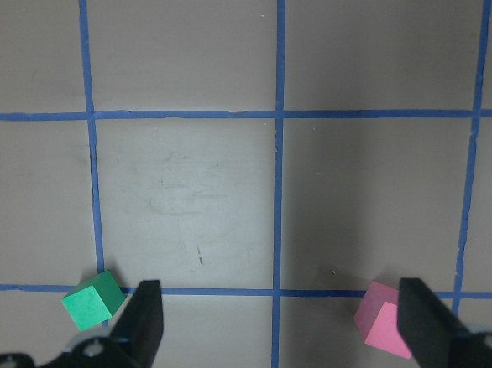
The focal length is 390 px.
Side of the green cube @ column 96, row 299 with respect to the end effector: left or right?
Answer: With the gripper as reference, the green cube @ column 96, row 299 sits to the left.
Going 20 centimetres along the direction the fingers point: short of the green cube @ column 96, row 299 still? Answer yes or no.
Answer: Yes.
